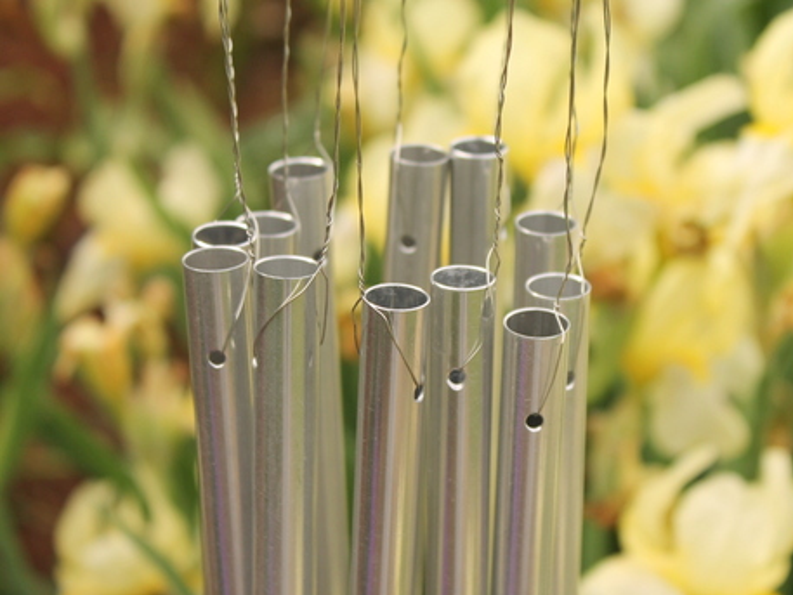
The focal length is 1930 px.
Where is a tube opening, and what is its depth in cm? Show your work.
Pixel: (216, 259)
Endpoints: (181, 261), (249, 257)
Apparent size = sqrt((249 - 181)^2 + (261 - 257)^2) = 68 px
Actual size: about 1.6 cm
Distance from the camera = focal length * actual size / apparent size = 1930 * 1.6 / 68 = 45.4 cm
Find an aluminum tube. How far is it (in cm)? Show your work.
Pixel: (415, 214)
Endpoints: (408, 283), (420, 144)
Apparent size = sqrt((420 - 408)^2 + (283 - 144)^2) = 140 px
Actual size: about 3.6 cm
Distance from the camera = focal length * actual size / apparent size = 1930 * 3.6 / 140 = 49.6 cm
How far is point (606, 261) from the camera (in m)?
0.675
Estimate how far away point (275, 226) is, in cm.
47.6
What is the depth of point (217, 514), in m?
0.474
